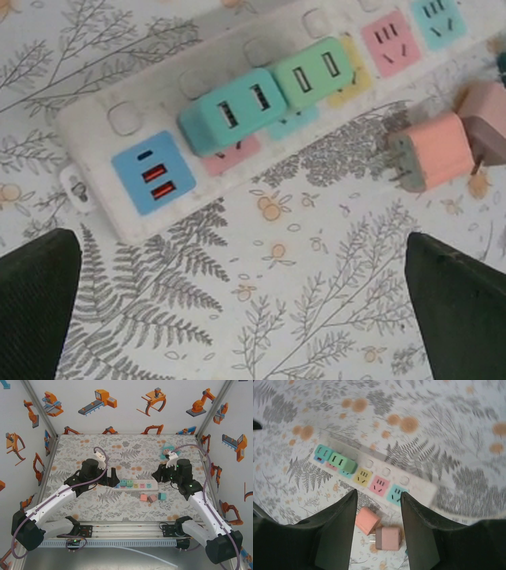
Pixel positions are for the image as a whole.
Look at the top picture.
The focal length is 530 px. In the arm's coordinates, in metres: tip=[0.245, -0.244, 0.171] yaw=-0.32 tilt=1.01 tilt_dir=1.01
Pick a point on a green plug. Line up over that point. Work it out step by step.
Green plug: pixel (312, 72)
Where the gripper would land: (152, 234)
Error right in the picture: about 0.066 m
Error up in the picture: about 0.078 m
Picture right, in the arm's axes = (cos(yaw), sin(yaw)) = (cos(-0.32), sin(-0.32)) = (0.949, -0.315)
Picture up, in the arm's axes = (-sin(yaw), cos(yaw)) = (0.315, 0.949)
Move = error right * picture right + error up * picture up = 0.066 * (0.949, -0.315) + 0.078 * (0.315, 0.949) = (0.087, 0.053) m
Goal = tip + move = (0.245, -0.244) + (0.087, 0.053) = (0.332, -0.191) m
Distance to move = sqrt(0.087^2 + 0.053^2) = 0.102 m
Lined up before moving (within 0.02 m)? 0.102 >= 0.02, so no
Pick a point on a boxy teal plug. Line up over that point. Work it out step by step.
Boxy teal plug: pixel (234, 109)
Where the gripper would land: (152, 234)
Error right in the picture: about 0.026 m
Error up in the picture: about 0.057 m
Picture right, in the arm's axes = (cos(yaw), sin(yaw)) = (cos(-0.32), sin(-0.32)) = (0.949, -0.315)
Picture up, in the arm's axes = (-sin(yaw), cos(yaw)) = (0.315, 0.949)
Move = error right * picture right + error up * picture up = 0.026 * (0.949, -0.315) + 0.057 * (0.315, 0.949) = (0.043, 0.046) m
Goal = tip + move = (0.245, -0.244) + (0.043, 0.046) = (0.288, -0.198) m
Distance to move = sqrt(0.043^2 + 0.046^2) = 0.063 m
Lined up before moving (within 0.02 m)? 0.063 >= 0.02, so no
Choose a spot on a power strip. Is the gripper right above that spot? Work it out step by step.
Power strip: pixel (200, 79)
Where the gripper would land: (152, 234)
Error right in the picture: about 0.023 m
Error up in the picture: about 0.082 m
Picture right, in the arm's axes = (cos(yaw), sin(yaw)) = (cos(-0.32), sin(-0.32)) = (0.949, -0.315)
Picture up, in the arm's axes = (-sin(yaw), cos(yaw)) = (0.315, 0.949)
Move = error right * picture right + error up * picture up = 0.023 * (0.949, -0.315) + 0.082 * (0.315, 0.949) = (0.048, 0.071) m
Goal = tip + move = (0.245, -0.244) + (0.048, 0.071) = (0.293, -0.173) m
Distance to move = sqrt(0.048^2 + 0.071^2) = 0.086 m
Lined up (within 0.02 m)? 0.086 >= 0.02, so no
